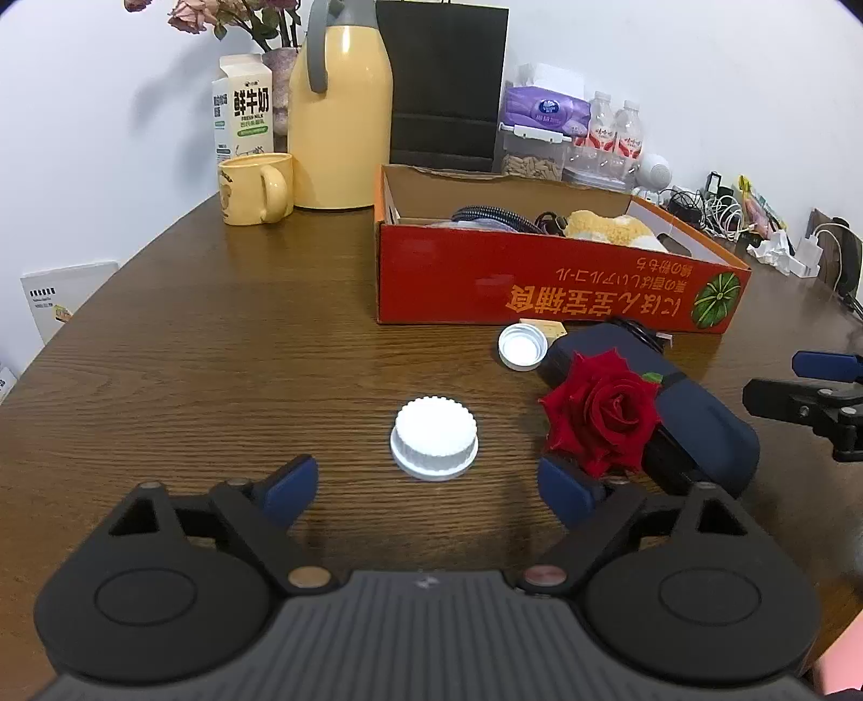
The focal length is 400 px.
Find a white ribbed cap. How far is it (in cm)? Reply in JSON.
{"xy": [435, 444], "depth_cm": 17.1}
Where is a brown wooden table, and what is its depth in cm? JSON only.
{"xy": [216, 351], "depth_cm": 23.8}
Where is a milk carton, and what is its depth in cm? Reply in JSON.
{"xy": [243, 114], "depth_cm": 45.0}
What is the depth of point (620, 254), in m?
0.249
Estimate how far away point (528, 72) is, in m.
0.548
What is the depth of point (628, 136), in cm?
62.1
